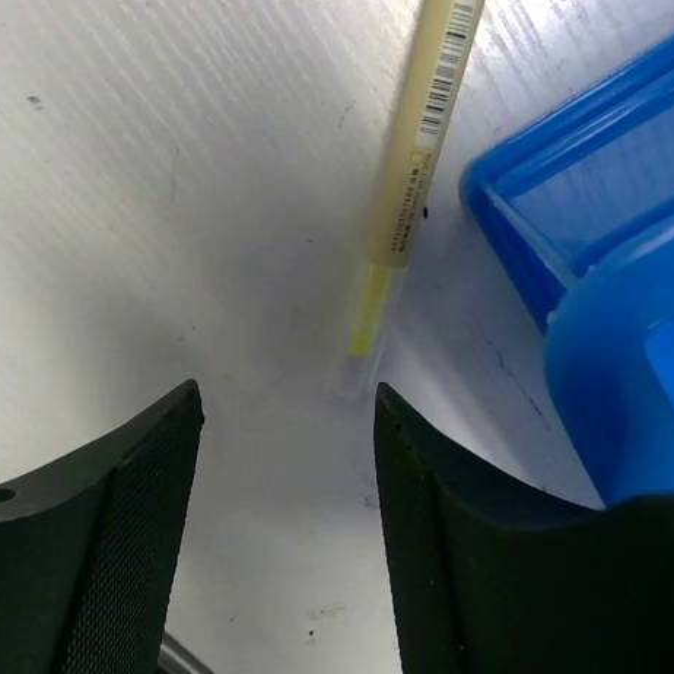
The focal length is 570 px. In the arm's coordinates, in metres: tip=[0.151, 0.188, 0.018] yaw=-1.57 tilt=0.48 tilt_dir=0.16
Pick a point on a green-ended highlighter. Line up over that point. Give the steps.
Green-ended highlighter: at (452, 3)
Where the gripper would land: (290, 377)
Offset right in the picture ≈ 0.034 m
Offset up in the picture ≈ 0.090 m
Picture right, in the arm's axes = (cos(yaw), sin(yaw)) = (cos(-1.57), sin(-1.57)) = (0.001, -1.000)
Picture up, in the arm's axes = (-sin(yaw), cos(yaw)) = (1.000, 0.001)
Move = offset right * picture right + offset up * picture up = 0.034 * (0.001, -1.000) + 0.090 * (1.000, 0.001) = (0.090, -0.034) m
Goal = tip + move = (0.151, 0.188) + (0.090, -0.034) = (0.241, 0.154) m
Length of the move = sqrt(0.090^2 + (-0.034)^2) = 0.096 m
Lined up before the move (within 0.02 m)? 0.096 >= 0.02, so no
